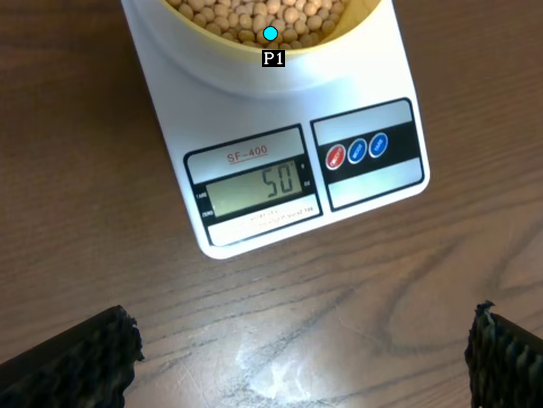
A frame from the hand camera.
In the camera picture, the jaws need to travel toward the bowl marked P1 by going up.
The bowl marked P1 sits 17.1 centimeters from the camera.
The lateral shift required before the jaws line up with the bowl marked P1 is 1.6 centimeters left.
